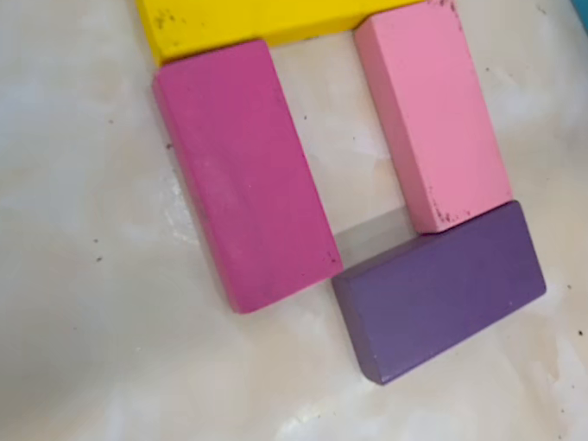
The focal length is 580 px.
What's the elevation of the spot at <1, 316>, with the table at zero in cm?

0.0 centimeters

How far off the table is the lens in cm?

15.7 centimeters

